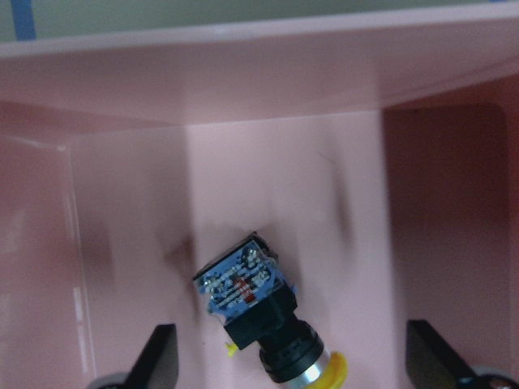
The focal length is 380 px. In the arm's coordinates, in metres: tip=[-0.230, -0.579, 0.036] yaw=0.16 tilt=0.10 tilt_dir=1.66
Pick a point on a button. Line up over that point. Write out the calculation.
Button: at (248, 288)
Where the gripper would land: (288, 328)
Error right in the image ~ -0.017 m
Error up in the image ~ 0.019 m
Image right, in the arm's axes = (cos(yaw), sin(yaw)) = (cos(0.16), sin(0.16)) = (0.987, 0.159)
Image up, in the arm's axes = (-sin(yaw), cos(yaw)) = (-0.159, 0.987)
Move = error right * image right + error up * image up = -0.017 * (0.987, 0.159) + 0.019 * (-0.159, 0.987) = (-0.020, 0.016) m
Target = tip + move = (-0.230, -0.579) + (-0.020, 0.016) = (-0.250, -0.563) m
Distance to move = sqrt((-0.020)**2 + 0.016**2) = 0.026 m
Lined up before moving (within 0.02 m)? 0.026 >= 0.02, so no
